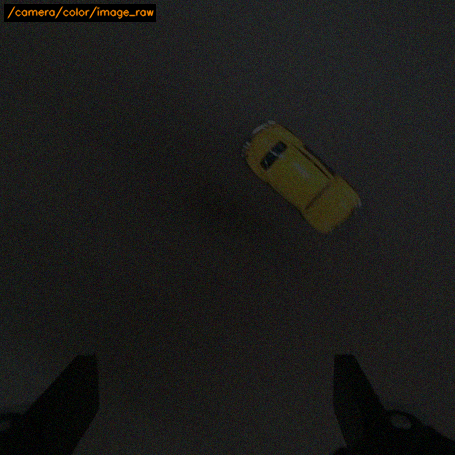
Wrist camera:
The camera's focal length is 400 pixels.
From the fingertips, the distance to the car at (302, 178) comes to 7.2 in.
